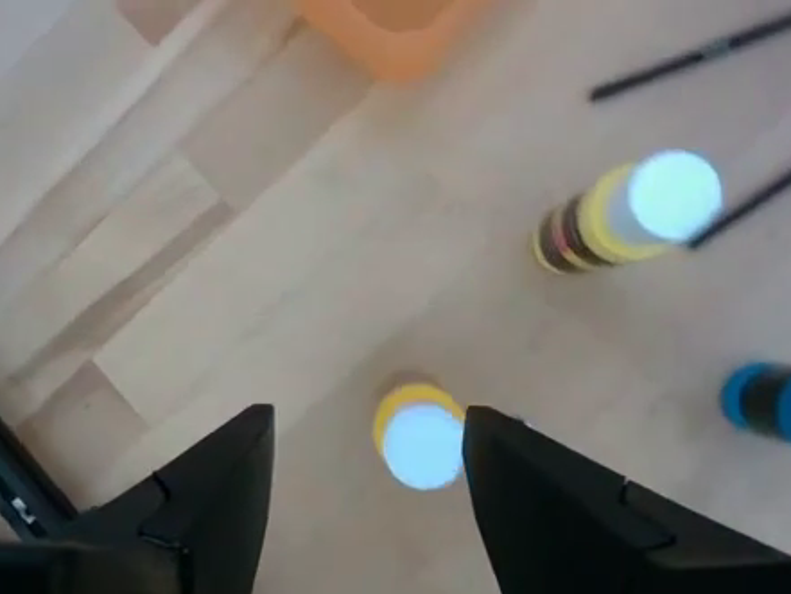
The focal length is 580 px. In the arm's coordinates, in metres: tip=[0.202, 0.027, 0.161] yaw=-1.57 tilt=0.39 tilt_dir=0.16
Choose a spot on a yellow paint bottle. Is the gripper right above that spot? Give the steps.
Yellow paint bottle: at (653, 203)
Where the gripper would land: (360, 382)
Error right in the image ≈ 0.089 m
Error up in the image ≈ 0.059 m
Image right, in the arm's axes = (cos(yaw), sin(yaw)) = (cos(-1.57), sin(-1.57)) = (0.001, -1.000)
Image up, in the arm's axes = (-sin(yaw), cos(yaw)) = (1.000, 0.001)
Move = error right * image right + error up * image up = 0.089 * (0.001, -1.000) + 0.059 * (1.000, 0.001) = (0.059, -0.089) m
New position = tip + move = (0.202, 0.027) + (0.059, -0.089) = (0.261, -0.062) m
Length of the move = sqrt(0.059^2 + (-0.089)^2) = 0.107 m
Lined up (within 0.02 m)? 0.107 >= 0.02, so no
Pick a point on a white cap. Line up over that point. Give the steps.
White cap: at (425, 429)
Where the gripper would land: (360, 382)
Error right in the image ≈ 0.020 m
Error up in the image ≈ -0.010 m
Image right, in the arm's axes = (cos(yaw), sin(yaw)) = (cos(-1.57), sin(-1.57)) = (0.001, -1.000)
Image up, in the arm's axes = (-sin(yaw), cos(yaw)) = (1.000, 0.001)
Move = error right * image right + error up * image up = 0.020 * (0.001, -1.000) + (-0.010) * (1.000, 0.001) = (-0.010, -0.020) m
New position = tip + move = (0.202, 0.027) + (-0.010, -0.020) = (0.192, 0.007) m
Length of the move = sqrt((-0.010)^2 + (-0.020)^2) = 0.022 m
Lined up before the move (within 0.02 m)? 0.022 >= 0.02, so no
